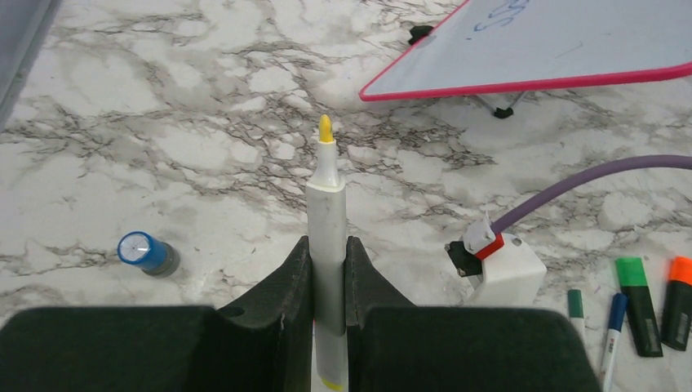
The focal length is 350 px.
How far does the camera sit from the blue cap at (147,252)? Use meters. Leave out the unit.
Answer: 0.282
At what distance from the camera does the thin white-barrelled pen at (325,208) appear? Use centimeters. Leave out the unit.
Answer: 10.4
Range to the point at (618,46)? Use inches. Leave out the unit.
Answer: 8.7
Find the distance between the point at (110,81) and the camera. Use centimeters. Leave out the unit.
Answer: 40.0
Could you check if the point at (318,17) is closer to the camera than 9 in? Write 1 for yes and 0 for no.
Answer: 0
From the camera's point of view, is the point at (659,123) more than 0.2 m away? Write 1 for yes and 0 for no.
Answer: 1
